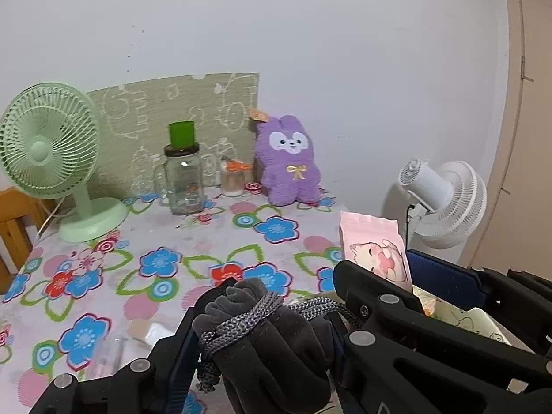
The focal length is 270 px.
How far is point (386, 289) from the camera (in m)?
0.09
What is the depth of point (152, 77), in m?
0.49
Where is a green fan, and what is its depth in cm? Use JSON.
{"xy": [48, 129], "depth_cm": 30.0}
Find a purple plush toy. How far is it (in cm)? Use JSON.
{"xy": [284, 145], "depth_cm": 56.0}
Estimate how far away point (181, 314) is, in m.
0.33
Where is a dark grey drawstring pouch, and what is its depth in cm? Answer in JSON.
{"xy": [274, 356], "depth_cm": 8.7}
